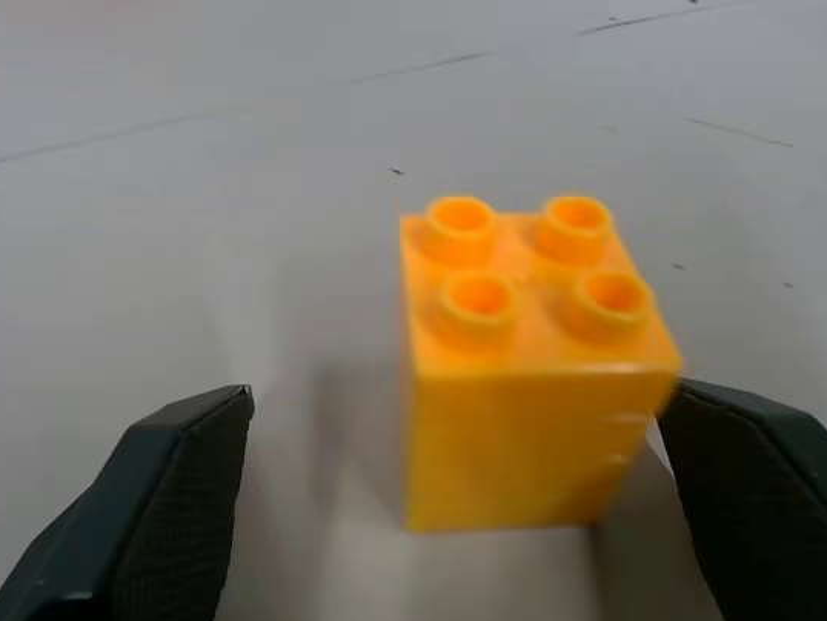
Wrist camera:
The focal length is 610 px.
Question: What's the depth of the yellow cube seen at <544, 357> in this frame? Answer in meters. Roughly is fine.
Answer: 0.07 m

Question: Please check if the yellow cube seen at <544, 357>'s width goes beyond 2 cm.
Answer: Yes

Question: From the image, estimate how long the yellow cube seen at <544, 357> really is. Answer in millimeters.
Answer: 46 mm

